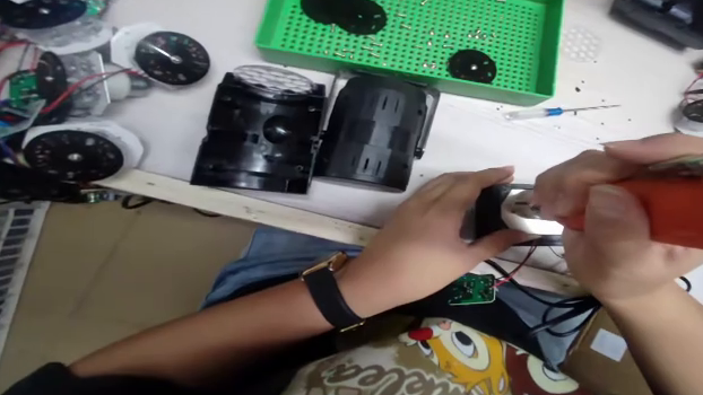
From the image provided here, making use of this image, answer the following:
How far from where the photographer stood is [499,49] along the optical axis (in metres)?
0.299

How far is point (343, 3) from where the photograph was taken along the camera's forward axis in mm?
297

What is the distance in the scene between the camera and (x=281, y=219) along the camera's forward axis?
291mm

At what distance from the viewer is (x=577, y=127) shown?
307 mm

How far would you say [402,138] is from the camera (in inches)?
10.91

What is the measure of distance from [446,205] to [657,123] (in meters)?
0.281

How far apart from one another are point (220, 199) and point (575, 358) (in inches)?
22.61

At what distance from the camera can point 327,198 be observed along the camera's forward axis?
30.3 cm

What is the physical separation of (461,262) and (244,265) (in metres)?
0.316

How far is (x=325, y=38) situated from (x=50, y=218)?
3.250 ft

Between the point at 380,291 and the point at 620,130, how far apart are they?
0.984ft

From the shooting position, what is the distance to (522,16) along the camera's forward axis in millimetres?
301

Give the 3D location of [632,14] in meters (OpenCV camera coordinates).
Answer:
(0.278, -0.241, 0.294)

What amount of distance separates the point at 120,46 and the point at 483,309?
415 millimetres

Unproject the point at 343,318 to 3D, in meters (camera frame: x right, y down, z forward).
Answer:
(-0.003, 0.103, 0.257)

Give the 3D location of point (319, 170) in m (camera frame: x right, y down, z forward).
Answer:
(-0.022, -0.027, 0.274)

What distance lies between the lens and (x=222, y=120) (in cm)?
27.7

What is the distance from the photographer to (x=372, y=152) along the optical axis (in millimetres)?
255
